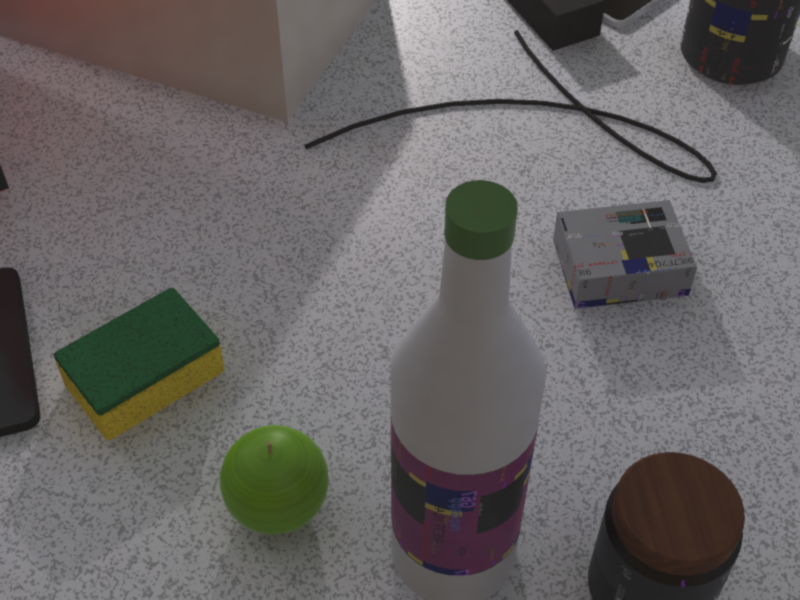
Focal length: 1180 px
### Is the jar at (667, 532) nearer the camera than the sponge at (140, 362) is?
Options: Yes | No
Yes

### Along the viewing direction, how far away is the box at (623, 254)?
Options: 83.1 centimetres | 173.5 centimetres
83.1 centimetres

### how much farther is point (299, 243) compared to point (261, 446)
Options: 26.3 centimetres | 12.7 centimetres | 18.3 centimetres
18.3 centimetres

